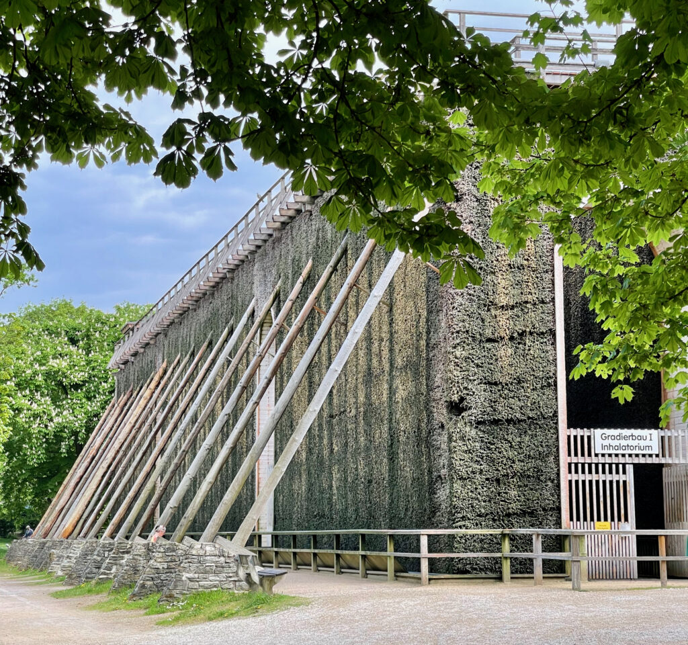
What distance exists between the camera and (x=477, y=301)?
16234mm

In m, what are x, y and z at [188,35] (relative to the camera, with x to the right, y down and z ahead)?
(-1.02, -1.88, 6.20)

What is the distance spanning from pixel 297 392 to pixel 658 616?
539 inches

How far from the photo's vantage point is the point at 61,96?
6926 mm

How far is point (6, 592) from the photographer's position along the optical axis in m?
21.0

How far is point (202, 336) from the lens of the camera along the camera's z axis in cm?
3108

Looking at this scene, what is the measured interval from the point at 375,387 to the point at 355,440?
1.37 metres

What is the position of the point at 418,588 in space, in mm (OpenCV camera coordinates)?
(1048, 3751, 13320)

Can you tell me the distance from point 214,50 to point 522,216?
4.10 meters

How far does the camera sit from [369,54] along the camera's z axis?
6195mm

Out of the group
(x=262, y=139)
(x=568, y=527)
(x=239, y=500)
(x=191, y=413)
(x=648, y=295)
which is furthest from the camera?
(x=239, y=500)

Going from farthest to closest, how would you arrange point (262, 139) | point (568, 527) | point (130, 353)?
point (130, 353), point (568, 527), point (262, 139)

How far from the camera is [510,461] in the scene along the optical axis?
51.8ft

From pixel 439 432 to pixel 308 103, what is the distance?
34.0 ft

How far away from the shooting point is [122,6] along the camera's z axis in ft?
20.3

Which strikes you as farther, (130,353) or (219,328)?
(130,353)

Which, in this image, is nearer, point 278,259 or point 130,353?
point 278,259

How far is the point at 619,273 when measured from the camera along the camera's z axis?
10156mm

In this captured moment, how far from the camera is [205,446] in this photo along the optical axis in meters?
17.6

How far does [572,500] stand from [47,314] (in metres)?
43.5

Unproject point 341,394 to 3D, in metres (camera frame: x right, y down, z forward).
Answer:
(-0.05, 1.53, 20.02)

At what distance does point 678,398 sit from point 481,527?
19.8ft

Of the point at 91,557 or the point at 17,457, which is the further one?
the point at 17,457
